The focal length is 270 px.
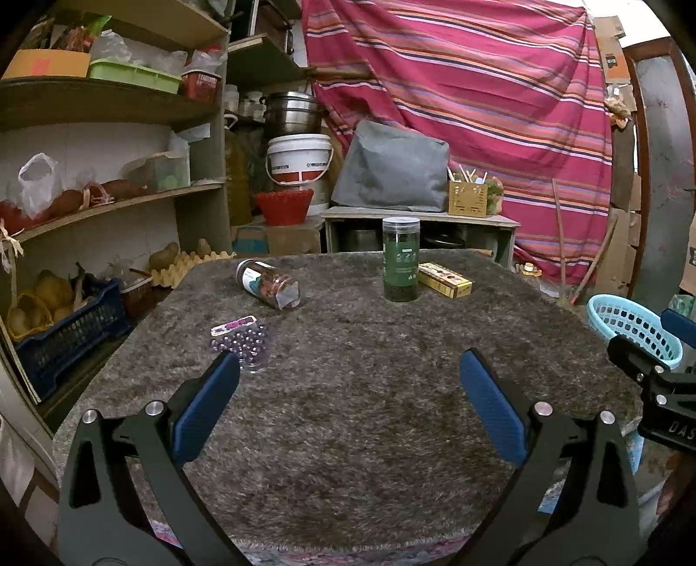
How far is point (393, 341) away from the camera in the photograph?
324 millimetres

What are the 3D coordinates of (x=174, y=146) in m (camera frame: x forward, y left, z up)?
(0.734, 0.625, 0.469)

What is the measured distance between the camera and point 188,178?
733 mm

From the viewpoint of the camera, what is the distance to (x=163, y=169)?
0.612m

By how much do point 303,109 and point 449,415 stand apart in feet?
4.040

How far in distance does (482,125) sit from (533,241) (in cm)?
70.5

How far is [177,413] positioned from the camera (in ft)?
0.207

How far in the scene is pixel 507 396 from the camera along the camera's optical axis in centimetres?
7.1

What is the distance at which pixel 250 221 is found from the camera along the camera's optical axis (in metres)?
1.107

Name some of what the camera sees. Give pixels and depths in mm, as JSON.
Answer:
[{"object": "bead packet", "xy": [241, 337], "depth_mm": 318}, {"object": "upright green canister", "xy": [400, 260], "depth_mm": 401}, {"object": "shaggy grey table cover", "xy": [348, 413], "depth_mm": 217}, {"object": "yellow box", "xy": [444, 279], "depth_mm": 445}]

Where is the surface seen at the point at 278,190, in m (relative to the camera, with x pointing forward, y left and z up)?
(1.130, 0.309, 0.388)

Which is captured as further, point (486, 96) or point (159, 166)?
point (486, 96)

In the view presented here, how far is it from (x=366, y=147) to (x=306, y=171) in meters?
0.284

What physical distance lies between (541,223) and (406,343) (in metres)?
1.433

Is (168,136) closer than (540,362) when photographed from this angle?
No

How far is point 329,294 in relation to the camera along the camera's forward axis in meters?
0.460

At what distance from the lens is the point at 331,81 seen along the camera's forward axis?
114.7 cm
